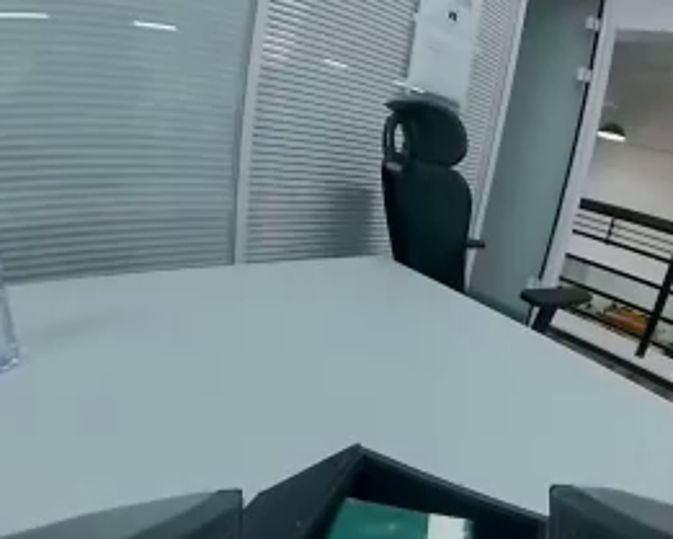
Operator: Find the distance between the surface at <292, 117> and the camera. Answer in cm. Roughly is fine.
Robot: About 109 centimetres.
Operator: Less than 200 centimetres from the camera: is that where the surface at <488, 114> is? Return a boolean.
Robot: True
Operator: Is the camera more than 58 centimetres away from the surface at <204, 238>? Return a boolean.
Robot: True
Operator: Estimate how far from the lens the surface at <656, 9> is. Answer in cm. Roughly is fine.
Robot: About 170 centimetres.
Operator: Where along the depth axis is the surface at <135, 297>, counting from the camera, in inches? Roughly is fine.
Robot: About 24 inches.
